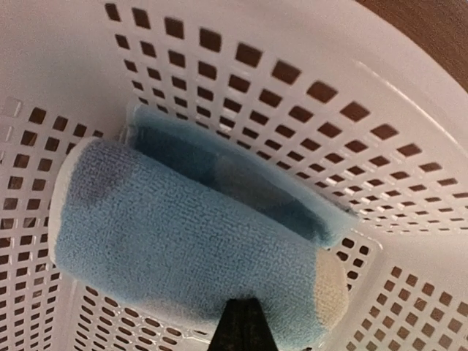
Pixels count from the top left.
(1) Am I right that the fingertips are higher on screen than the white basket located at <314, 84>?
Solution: no
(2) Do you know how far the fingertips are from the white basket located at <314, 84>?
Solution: 8.7 cm
